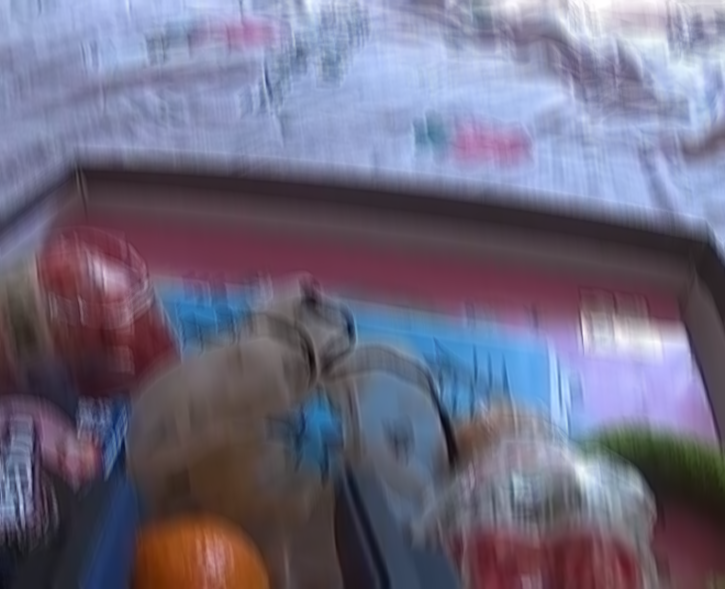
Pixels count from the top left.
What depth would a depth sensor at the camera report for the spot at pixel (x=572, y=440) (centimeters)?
20.8 cm
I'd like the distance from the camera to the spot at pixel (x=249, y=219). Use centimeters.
30.4 cm
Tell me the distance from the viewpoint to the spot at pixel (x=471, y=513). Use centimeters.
12.1 cm
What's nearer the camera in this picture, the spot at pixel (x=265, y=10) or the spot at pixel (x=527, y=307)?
the spot at pixel (x=527, y=307)
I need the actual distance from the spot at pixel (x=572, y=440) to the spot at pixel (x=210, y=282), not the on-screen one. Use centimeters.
15.5 cm
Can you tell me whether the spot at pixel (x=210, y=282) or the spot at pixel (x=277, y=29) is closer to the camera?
the spot at pixel (x=210, y=282)
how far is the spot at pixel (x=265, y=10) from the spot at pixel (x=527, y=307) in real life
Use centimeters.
48.6 cm
